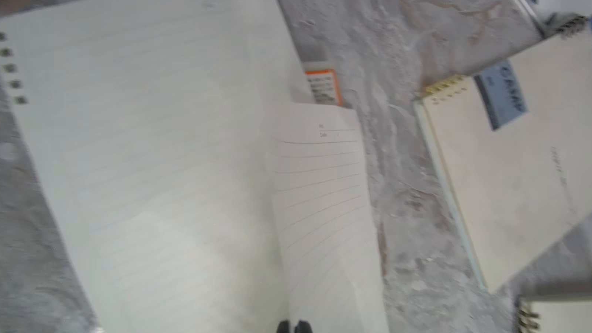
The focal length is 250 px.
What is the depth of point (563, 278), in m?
0.279
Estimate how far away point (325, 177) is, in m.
0.194
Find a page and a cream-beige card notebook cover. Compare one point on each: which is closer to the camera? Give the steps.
Page: at (130, 87), depth ≈ 16.3 cm
Cream-beige card notebook cover: at (519, 126), depth ≈ 26.6 cm
Depths: 16.3 < 26.6
Answer: page
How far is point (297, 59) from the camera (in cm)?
19.6
